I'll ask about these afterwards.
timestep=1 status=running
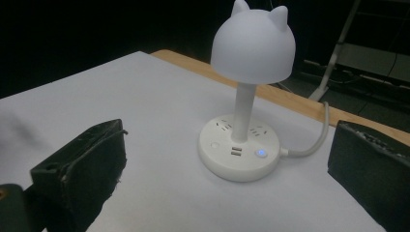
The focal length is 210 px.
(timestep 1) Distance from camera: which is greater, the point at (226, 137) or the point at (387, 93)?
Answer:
point at (387, 93)
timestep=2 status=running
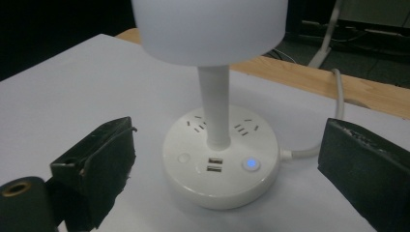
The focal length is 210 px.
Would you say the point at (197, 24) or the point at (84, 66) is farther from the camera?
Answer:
point at (84, 66)
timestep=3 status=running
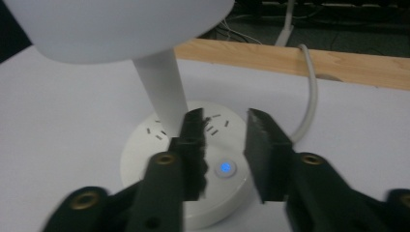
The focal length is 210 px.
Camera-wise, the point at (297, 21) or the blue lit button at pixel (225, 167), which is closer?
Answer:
blue lit button at pixel (225, 167)
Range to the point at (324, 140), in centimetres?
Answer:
20
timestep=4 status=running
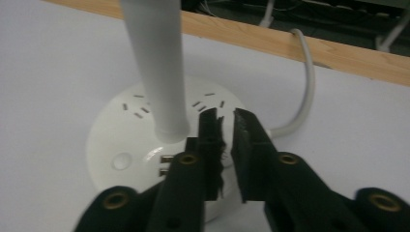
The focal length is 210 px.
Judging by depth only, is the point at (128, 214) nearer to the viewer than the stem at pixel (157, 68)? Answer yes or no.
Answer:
Yes
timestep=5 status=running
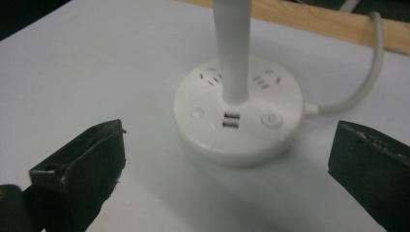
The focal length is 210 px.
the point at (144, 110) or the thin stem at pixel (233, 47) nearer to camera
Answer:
thin stem at pixel (233, 47)
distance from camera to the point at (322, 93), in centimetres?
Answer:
21
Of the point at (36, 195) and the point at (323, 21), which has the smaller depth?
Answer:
point at (36, 195)
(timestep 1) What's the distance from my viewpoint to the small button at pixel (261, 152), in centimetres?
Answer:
28
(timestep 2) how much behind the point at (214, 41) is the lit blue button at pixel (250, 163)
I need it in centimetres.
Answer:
9
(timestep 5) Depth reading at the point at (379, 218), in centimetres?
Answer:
7
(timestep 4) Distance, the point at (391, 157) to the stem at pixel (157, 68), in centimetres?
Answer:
20
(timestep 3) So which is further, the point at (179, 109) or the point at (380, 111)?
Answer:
point at (380, 111)
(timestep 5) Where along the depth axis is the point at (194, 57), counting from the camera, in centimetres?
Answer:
27
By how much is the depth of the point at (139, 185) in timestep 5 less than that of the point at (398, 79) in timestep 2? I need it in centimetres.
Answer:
113
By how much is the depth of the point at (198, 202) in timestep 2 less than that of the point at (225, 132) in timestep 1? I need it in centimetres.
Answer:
13
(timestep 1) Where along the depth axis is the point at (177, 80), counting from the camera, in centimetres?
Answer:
50
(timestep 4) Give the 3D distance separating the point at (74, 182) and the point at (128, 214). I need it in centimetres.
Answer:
13
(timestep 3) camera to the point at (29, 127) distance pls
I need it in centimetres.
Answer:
27
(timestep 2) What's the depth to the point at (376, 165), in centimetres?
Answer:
6
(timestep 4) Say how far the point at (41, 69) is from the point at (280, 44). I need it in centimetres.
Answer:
30
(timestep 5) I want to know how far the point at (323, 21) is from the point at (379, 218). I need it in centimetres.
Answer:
33
